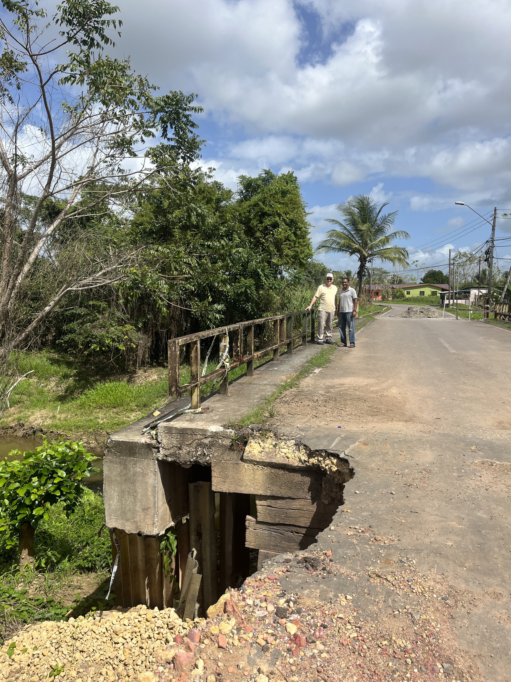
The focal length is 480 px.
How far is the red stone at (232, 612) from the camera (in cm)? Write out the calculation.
Endpoints: (226, 599), (242, 623)
Real size ≈ 15.7 cm
Size in the image = √((242 − 226)² + (623 − 599)²) = 29 px
Depth = focal length × real size / size in the image = 480 × 15.7 / 29 = 259.9 cm
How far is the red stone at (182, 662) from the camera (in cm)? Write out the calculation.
Endpoints: (180, 650), (180, 672)
Real size ≈ 10.7 cm
Size in the image = 672 − 650 = 22 px
Depth = focal length × real size / size in the image = 480 × 10.7 / 22 = 233.5 cm
